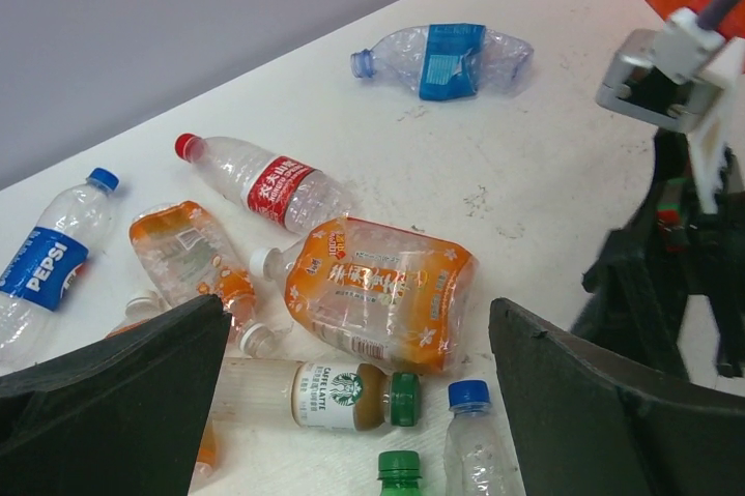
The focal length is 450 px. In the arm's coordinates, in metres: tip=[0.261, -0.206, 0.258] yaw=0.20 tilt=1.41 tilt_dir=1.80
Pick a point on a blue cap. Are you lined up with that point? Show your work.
Blue cap: at (468, 390)
Going straight down, the gripper lands at: (419, 419)
Gap right in the image: about 0.038 m
Gap up in the image: about 0.017 m
Image right, in the arm's axes = (cos(yaw), sin(yaw)) = (cos(0.20), sin(0.20)) = (0.980, 0.199)
Image up, in the arm's axes = (-sin(yaw), cos(yaw)) = (-0.199, 0.980)
Move = gap right * image right + gap up * image up = 0.038 * (0.980, 0.199) + 0.017 * (-0.199, 0.980) = (0.034, 0.024) m
Target = tip + move = (0.261, -0.206) + (0.034, 0.024) = (0.295, -0.182) m
Distance to move = sqrt(0.034^2 + 0.024^2) = 0.042 m
Lined up (within 0.02 m)? 0.042 >= 0.02, so no
